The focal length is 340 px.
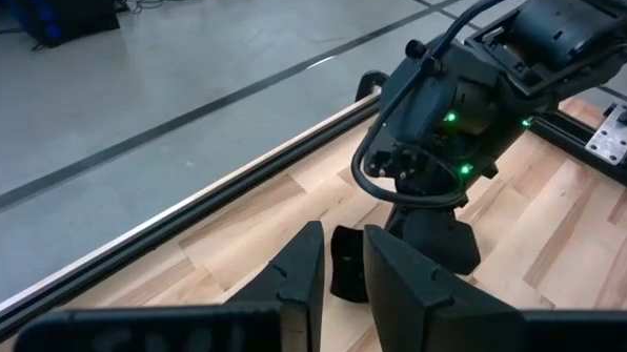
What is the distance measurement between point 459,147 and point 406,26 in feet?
8.76

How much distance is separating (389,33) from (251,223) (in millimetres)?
2487

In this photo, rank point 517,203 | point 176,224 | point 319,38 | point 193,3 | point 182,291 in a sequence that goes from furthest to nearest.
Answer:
point 193,3 → point 319,38 → point 517,203 → point 176,224 → point 182,291

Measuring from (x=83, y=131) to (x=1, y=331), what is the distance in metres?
1.61

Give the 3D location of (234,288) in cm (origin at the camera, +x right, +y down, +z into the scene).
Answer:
(-8.8, 12.5, 37.8)

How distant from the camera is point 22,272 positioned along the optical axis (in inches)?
46.79

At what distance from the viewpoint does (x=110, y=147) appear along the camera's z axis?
1611 mm

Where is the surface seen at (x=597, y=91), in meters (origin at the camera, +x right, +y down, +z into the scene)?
(1.905, -0.566, 2.253)

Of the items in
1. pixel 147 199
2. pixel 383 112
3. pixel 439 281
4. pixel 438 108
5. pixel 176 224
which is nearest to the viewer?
pixel 439 281

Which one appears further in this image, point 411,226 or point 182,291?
point 182,291

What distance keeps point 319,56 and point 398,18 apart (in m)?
0.90

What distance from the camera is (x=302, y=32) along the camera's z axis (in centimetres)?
246.2

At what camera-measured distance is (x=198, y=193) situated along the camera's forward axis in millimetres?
452

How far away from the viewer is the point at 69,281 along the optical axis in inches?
14.16

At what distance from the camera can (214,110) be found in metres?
1.84

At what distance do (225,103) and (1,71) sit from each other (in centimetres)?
126.7

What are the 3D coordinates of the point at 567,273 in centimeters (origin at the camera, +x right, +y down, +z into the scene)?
(32.0, 12.3, 42.1)

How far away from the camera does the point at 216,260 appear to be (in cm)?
39.8

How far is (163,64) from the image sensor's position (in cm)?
207.5

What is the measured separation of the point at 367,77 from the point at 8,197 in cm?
157.7

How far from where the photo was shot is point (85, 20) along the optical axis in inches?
83.58

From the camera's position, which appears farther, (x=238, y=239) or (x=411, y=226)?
(x=238, y=239)
